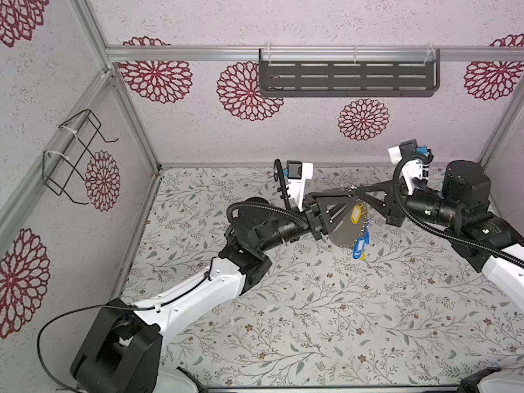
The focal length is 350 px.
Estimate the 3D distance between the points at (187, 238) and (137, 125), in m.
0.408
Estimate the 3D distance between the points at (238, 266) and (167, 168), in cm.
78.6
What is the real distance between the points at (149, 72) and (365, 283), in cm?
85.8
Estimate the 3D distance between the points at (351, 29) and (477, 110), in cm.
50.6
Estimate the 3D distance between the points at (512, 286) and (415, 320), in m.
0.436
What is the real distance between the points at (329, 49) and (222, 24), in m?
0.287
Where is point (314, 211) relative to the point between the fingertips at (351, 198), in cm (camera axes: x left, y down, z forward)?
7.3, 2.3, -4.3
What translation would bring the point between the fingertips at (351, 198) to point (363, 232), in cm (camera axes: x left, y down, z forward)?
-3.2, 7.1, 4.3
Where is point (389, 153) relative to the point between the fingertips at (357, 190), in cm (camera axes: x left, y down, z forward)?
-4.6, -6.5, -7.0
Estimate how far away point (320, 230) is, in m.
0.632
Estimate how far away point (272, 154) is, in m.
1.254
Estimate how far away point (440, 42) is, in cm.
94.4
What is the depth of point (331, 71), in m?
0.952
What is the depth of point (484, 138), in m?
1.194
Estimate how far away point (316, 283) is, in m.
0.954
